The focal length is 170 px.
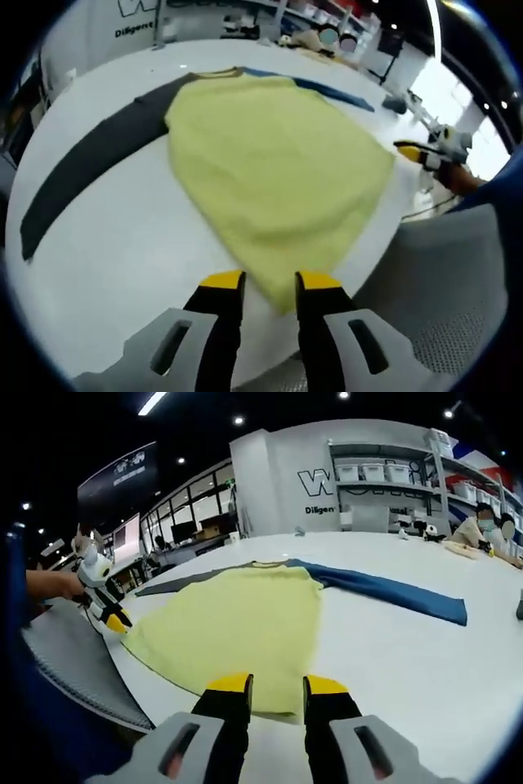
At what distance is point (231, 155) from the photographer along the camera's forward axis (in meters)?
0.19

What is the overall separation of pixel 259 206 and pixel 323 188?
0.08m

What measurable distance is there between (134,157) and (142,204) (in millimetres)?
69

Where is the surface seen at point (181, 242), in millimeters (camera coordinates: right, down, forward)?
(-69, 38, 128)

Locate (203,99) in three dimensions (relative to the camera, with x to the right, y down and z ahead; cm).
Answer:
(-9.9, -15.4, 23.8)

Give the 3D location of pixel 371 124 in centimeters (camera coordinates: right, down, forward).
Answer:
(29.1, -19.3, 37.9)

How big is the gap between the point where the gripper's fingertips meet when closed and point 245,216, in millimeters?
45

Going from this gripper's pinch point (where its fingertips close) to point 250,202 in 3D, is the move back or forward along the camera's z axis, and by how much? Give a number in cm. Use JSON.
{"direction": "forward", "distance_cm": 3.8}

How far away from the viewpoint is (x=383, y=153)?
0.975 feet

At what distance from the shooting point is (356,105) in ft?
1.41

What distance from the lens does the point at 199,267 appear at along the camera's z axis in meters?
0.12

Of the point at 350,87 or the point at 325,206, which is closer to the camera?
the point at 325,206

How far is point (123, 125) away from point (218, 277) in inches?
10.00

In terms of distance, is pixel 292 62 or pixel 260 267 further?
pixel 292 62

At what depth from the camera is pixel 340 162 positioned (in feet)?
0.75

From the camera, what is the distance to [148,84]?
26.0 cm

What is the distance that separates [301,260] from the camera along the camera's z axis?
0.470ft

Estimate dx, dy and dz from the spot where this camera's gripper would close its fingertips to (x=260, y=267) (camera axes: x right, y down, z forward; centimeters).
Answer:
(-0.1, 0.8, 0.8)

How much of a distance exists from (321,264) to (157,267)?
14.2cm

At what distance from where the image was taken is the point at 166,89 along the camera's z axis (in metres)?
0.25

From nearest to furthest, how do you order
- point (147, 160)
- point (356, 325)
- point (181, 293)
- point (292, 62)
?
point (356, 325), point (181, 293), point (147, 160), point (292, 62)

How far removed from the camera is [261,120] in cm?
23.6

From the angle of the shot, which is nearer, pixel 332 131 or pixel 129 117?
pixel 129 117

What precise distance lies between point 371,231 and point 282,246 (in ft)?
0.39

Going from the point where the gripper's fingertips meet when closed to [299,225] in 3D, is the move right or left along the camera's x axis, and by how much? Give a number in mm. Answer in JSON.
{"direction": "right", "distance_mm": 35}

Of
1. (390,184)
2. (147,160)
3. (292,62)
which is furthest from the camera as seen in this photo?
(292,62)

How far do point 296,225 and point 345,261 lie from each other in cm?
6.3
